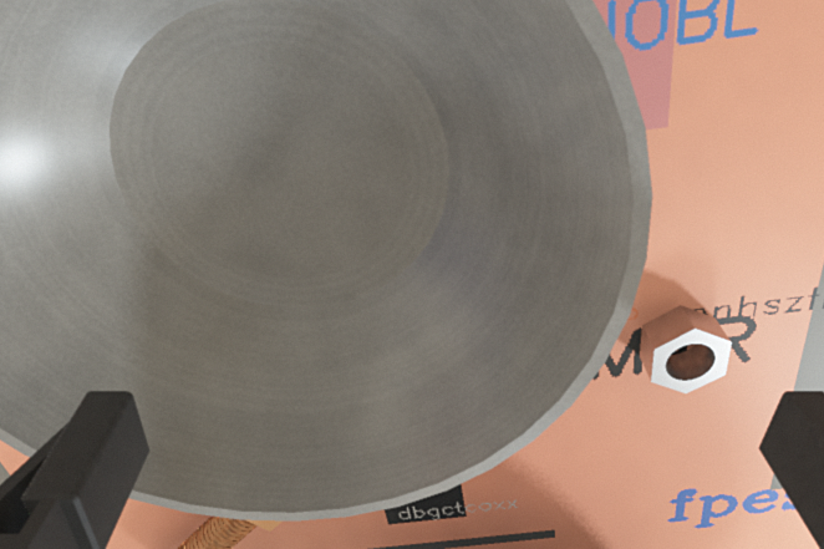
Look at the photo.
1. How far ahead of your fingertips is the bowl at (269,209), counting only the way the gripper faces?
5.2 cm
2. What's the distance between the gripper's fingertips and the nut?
9.1 cm
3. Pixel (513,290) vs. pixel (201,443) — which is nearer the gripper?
pixel (513,290)
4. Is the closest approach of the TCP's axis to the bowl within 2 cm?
no
